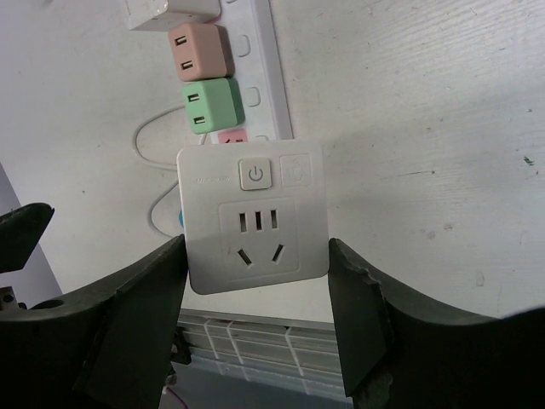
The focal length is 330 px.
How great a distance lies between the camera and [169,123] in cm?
39.3

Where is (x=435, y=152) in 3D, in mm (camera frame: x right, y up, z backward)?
(128, 44, -261)

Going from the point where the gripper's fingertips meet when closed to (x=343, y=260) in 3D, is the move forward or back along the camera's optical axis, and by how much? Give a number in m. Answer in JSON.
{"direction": "back", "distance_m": 0.033}

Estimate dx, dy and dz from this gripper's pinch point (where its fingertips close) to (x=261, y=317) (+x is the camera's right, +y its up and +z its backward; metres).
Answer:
(-0.009, -0.123, -0.281)

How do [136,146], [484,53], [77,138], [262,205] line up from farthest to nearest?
[77,138] > [136,146] > [484,53] > [262,205]

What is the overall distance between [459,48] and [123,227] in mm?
481

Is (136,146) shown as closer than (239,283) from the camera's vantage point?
No

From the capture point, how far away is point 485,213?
0.258m

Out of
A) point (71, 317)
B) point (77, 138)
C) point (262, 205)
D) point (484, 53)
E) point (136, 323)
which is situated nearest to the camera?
point (71, 317)

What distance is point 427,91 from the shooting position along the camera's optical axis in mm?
249

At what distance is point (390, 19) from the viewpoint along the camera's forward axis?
24.5 cm

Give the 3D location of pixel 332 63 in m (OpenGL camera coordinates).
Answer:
(0.050, 0.122, -0.277)

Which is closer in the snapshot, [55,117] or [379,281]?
[379,281]

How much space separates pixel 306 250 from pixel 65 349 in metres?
0.093

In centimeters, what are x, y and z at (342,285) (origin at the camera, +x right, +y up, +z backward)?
(2.4, -2.6, -11.6)

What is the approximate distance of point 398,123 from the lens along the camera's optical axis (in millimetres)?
267

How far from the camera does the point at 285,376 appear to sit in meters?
0.448

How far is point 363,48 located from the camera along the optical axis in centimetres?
26.1

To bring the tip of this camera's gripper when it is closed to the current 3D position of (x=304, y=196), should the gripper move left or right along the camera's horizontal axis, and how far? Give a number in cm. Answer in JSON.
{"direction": "right", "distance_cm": 1.9}

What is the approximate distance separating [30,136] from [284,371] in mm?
564

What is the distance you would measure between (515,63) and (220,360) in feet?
1.644

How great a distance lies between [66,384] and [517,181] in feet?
0.937

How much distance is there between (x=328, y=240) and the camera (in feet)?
0.458

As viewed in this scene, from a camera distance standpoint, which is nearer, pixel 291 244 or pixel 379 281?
pixel 379 281

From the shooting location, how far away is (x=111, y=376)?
77 millimetres

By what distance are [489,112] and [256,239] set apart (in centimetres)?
20.6

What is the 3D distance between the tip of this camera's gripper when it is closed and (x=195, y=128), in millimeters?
163
